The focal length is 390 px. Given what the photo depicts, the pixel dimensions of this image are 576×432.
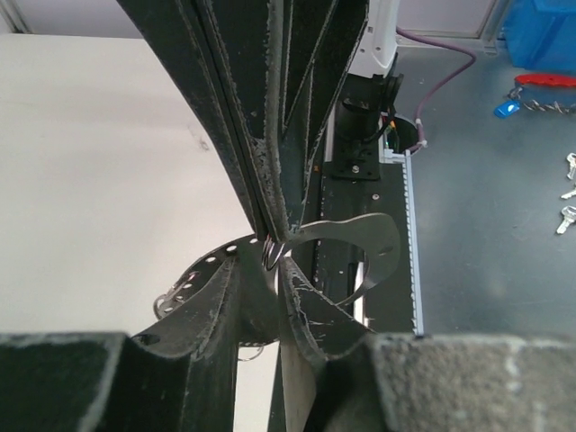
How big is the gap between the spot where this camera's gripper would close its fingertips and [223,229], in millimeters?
394

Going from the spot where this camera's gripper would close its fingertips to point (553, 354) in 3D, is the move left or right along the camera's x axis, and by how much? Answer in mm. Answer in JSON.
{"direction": "right", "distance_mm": 34}

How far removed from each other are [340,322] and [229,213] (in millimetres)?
475

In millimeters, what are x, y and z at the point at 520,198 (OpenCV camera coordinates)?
(326, -25, 563)

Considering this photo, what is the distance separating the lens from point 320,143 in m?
0.637

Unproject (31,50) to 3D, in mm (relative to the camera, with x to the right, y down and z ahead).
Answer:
(-545, -351, 780)

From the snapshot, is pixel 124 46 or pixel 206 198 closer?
pixel 206 198

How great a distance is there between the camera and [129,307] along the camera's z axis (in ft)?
1.536

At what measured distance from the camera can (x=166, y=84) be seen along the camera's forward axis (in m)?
0.714

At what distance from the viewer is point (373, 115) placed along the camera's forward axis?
576 millimetres

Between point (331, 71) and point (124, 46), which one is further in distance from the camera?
point (124, 46)

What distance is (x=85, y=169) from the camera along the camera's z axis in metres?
0.594

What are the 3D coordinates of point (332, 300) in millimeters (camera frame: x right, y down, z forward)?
(53, 103, 476)

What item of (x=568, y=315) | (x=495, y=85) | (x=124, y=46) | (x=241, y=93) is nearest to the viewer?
(x=241, y=93)

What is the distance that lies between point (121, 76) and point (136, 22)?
741mm

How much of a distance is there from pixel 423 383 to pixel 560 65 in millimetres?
873

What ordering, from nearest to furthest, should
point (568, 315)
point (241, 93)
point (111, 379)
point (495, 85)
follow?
point (111, 379)
point (241, 93)
point (568, 315)
point (495, 85)

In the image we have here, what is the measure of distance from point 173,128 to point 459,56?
21.81 inches

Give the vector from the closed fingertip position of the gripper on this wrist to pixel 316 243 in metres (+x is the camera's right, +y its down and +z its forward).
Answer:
(0.048, 0.019, 0.376)

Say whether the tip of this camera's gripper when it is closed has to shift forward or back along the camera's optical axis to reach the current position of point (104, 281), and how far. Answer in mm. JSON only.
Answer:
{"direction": "forward", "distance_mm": 338}

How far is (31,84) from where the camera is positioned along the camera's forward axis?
71.6 centimetres

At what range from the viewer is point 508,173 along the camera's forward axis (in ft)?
1.935

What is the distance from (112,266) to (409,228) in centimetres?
40.1

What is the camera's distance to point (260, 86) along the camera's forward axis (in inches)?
3.49

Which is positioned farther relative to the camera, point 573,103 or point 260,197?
point 573,103

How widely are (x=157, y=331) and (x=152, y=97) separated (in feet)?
2.297

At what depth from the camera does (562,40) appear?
672 millimetres
